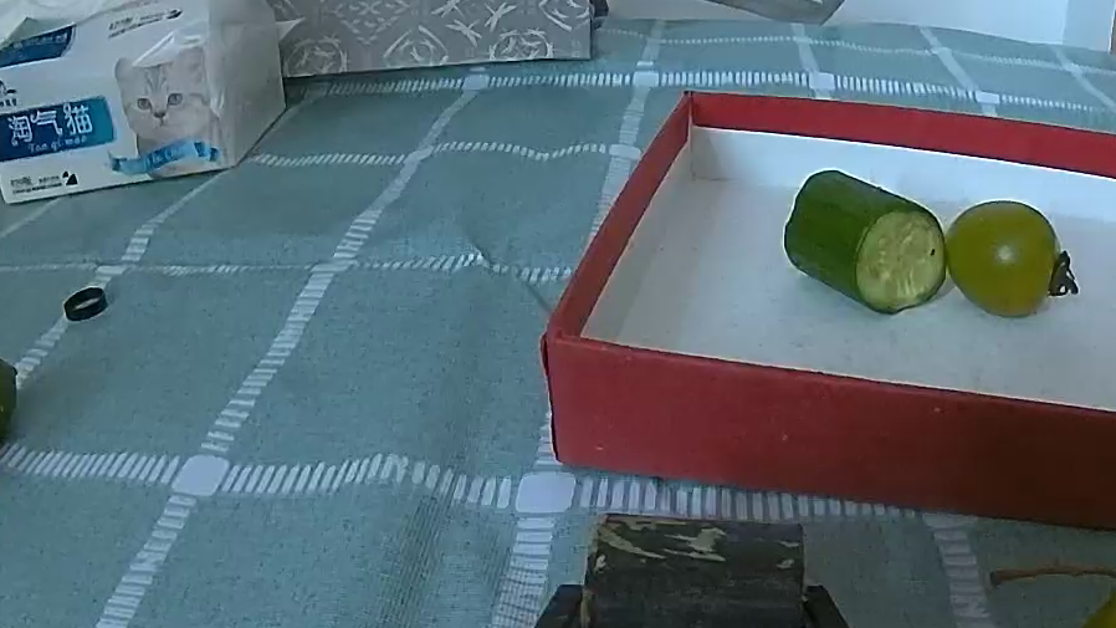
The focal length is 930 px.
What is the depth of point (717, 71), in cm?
47.6
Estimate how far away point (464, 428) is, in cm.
22.1
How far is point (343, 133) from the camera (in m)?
0.403
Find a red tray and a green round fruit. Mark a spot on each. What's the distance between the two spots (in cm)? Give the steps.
Red tray: pixel (948, 457), depth ≈ 18.9 cm
Green round fruit: pixel (1004, 258), depth ≈ 25.1 cm
Gap in the image plane ≈ 6.2 cm
Depth gap = 25.1 - 18.9 = 6.2 cm
Total distance = √(gap in the image plane² + depth gap²) = √(6.2² + 6.2²) = 8.8 cm
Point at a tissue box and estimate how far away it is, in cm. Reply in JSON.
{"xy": [128, 108], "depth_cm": 33.6}
